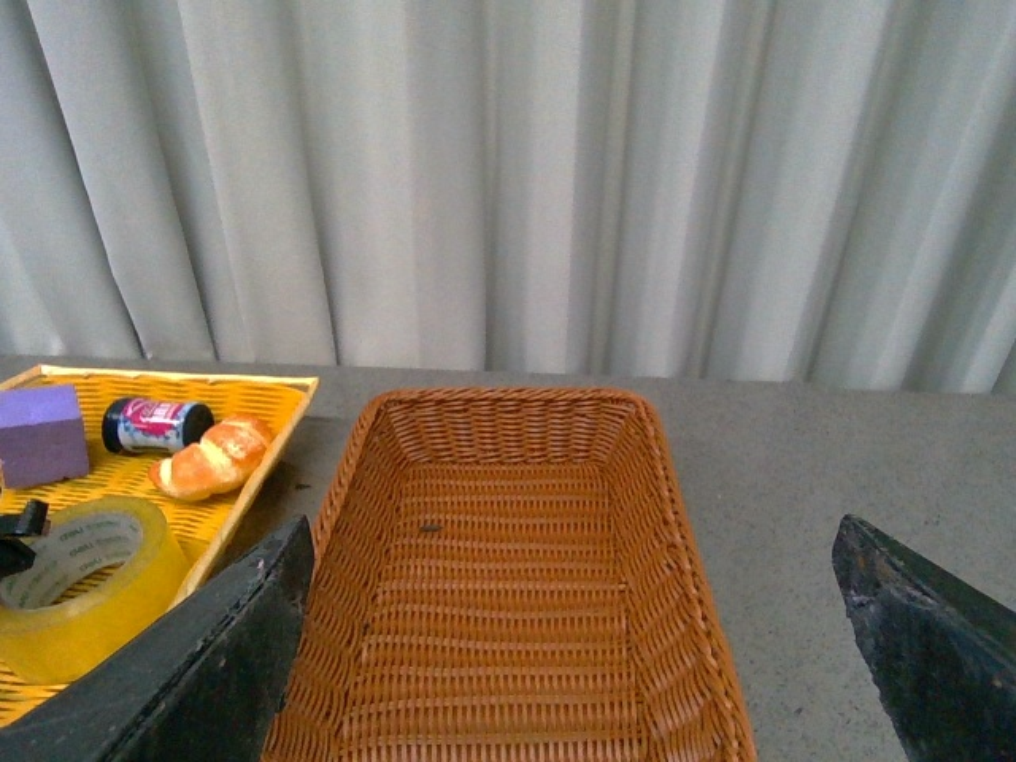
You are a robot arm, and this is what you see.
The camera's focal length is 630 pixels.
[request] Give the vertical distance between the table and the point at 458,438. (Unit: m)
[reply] 0.031 metres
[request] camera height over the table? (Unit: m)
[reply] 0.342 metres
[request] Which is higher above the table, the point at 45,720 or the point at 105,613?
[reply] The point at 45,720
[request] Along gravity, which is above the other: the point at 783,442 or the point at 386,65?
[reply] The point at 386,65
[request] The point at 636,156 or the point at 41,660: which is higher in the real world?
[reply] The point at 636,156
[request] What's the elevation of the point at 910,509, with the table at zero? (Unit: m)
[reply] 0.000 metres
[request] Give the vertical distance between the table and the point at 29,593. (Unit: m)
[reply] 0.034 metres
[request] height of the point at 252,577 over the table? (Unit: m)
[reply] 0.279 metres
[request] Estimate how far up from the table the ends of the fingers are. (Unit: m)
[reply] 0.273 metres
